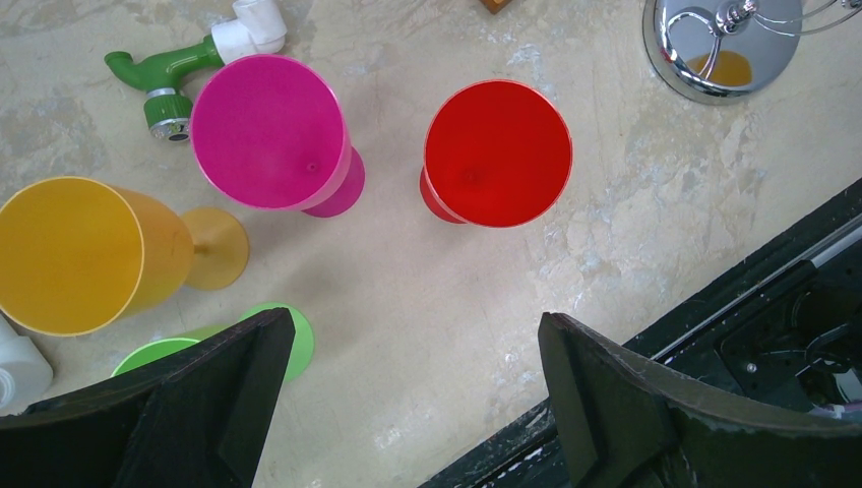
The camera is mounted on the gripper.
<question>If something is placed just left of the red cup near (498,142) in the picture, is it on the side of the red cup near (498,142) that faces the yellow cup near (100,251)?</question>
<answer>Yes</answer>
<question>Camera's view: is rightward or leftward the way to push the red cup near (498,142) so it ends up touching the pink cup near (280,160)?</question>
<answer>Leftward</answer>
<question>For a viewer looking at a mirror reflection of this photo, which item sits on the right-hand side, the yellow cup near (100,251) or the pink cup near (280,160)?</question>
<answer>The yellow cup</answer>
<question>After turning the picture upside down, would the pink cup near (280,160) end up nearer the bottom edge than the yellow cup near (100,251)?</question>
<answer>Yes</answer>
